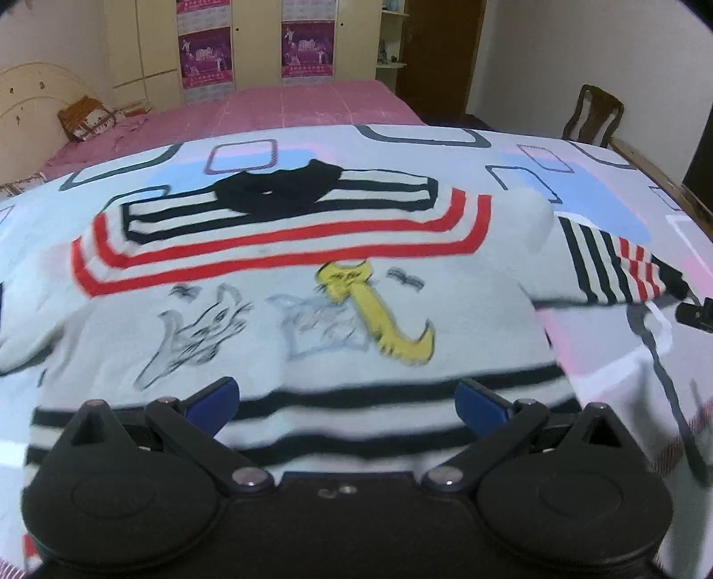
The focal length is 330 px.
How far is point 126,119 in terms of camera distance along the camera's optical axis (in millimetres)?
1461

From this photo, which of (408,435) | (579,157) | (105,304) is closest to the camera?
(408,435)

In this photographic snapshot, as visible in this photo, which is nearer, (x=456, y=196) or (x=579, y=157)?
(x=456, y=196)

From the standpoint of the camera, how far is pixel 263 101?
1.482 metres

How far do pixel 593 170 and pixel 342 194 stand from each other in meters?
0.634

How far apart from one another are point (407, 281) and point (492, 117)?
3.281 meters

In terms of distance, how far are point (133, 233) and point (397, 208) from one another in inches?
11.36

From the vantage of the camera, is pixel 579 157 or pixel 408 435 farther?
pixel 579 157

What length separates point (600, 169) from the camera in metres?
0.591

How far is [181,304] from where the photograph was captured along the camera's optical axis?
249 millimetres

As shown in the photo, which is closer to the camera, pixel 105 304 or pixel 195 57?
pixel 105 304

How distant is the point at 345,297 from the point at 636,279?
0.367 m

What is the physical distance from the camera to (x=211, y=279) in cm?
26.9

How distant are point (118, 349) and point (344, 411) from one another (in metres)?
0.177

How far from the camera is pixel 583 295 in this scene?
283mm

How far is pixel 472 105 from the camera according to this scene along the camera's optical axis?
9.414ft

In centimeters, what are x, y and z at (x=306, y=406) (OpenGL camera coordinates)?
(-2.5, -6.1, -19.8)

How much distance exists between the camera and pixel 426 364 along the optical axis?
0.734 ft

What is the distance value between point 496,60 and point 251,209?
130.25 inches

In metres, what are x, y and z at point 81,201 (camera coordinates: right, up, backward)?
(-0.422, 0.166, -0.392)

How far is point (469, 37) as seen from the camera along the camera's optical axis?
89.51 inches

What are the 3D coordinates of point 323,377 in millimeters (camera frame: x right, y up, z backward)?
(-15, -46, -213)

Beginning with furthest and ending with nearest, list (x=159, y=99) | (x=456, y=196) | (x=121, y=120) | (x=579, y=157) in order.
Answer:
(x=159, y=99)
(x=121, y=120)
(x=579, y=157)
(x=456, y=196)
